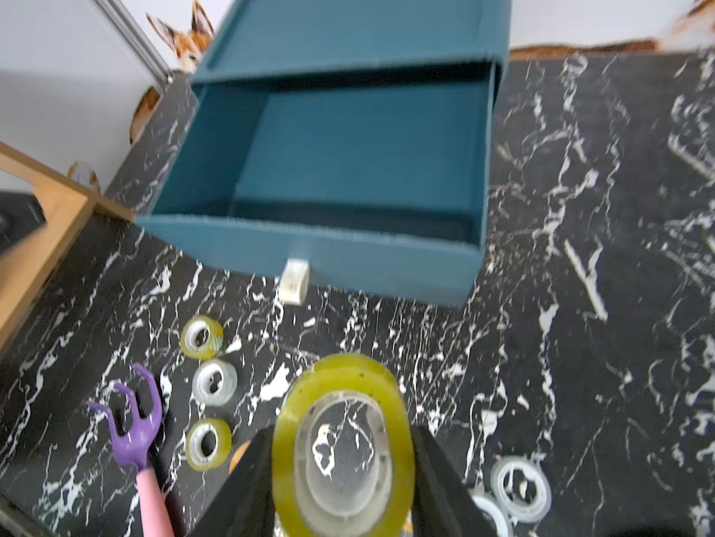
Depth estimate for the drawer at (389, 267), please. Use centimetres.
14.7 centimetres
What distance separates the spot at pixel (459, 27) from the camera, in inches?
6.1 inches
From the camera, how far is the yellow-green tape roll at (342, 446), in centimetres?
29.5 centimetres
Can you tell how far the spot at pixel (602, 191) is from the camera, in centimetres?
34.0 centimetres
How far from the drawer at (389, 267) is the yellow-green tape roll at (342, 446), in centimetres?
22.4 centimetres
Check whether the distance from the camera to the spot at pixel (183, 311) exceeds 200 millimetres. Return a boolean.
true
